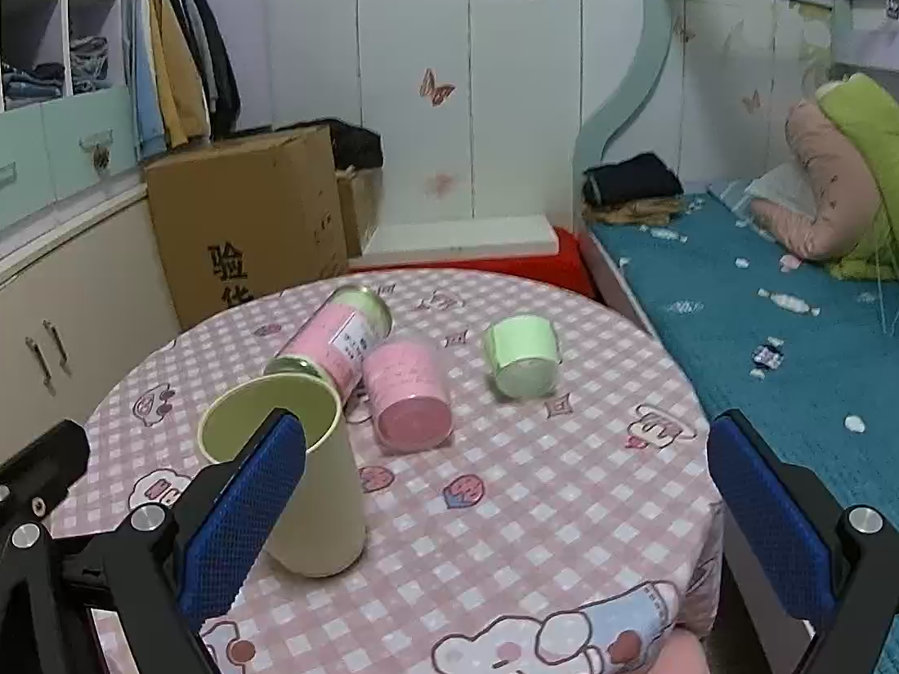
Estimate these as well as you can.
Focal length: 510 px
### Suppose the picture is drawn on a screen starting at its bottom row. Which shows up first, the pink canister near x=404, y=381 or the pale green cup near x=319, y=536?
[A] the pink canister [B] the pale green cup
B

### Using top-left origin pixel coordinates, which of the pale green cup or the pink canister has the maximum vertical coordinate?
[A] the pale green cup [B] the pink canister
A

